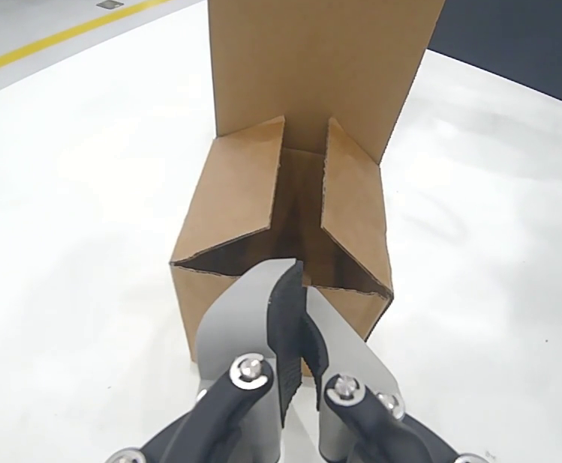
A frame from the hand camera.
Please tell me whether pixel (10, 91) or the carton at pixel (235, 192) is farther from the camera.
pixel (10, 91)
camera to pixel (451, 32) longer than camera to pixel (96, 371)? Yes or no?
yes
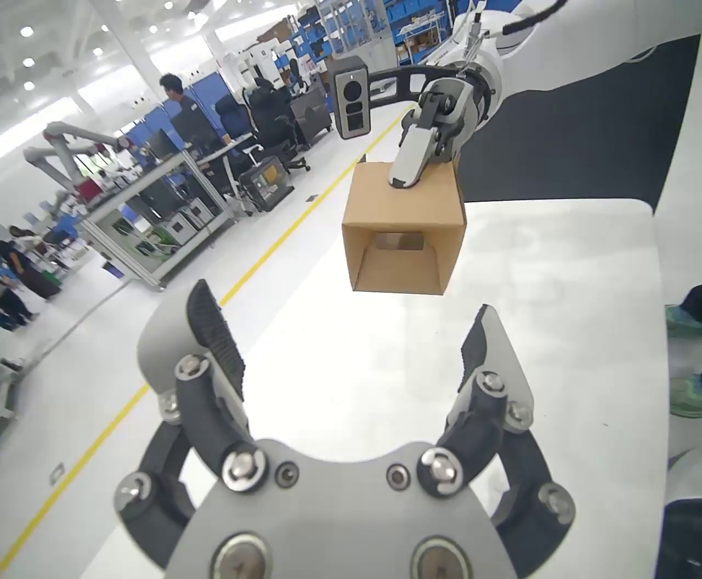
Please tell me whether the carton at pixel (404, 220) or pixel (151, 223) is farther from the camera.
pixel (151, 223)
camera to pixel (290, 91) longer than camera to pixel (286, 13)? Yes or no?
no
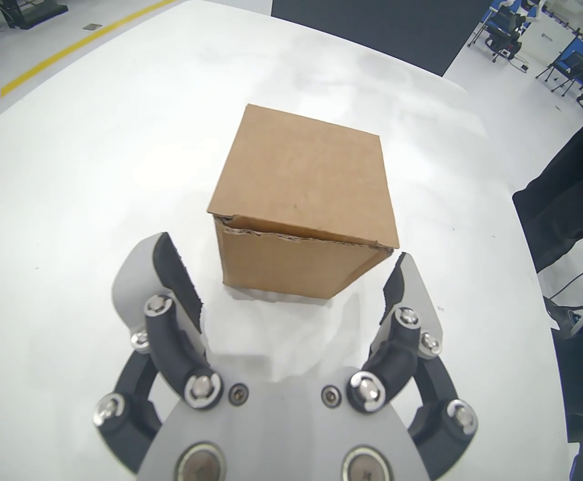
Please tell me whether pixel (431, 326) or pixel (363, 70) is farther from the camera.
pixel (363, 70)
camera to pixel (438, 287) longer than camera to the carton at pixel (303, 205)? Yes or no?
yes
